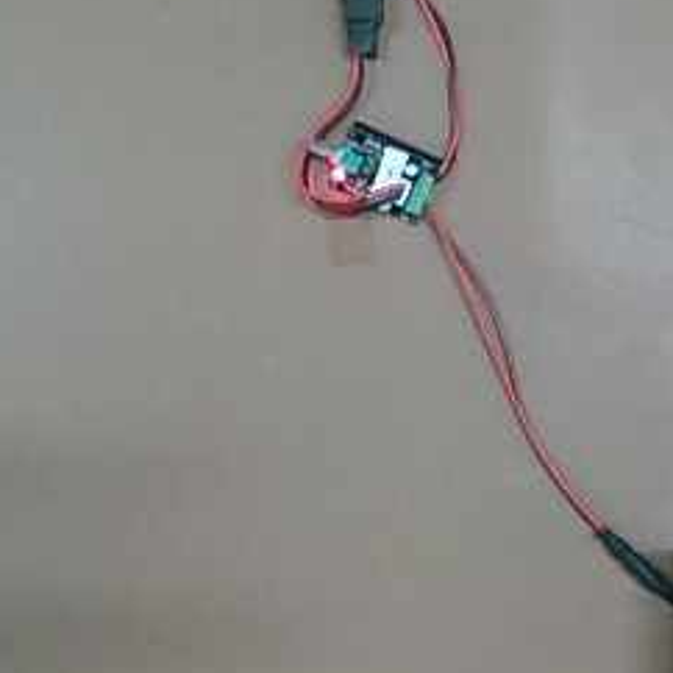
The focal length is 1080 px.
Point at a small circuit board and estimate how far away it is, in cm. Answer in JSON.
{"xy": [374, 159], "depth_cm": 53.6}
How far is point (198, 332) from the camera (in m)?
0.55
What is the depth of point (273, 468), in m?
0.56
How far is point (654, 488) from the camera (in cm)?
57.4
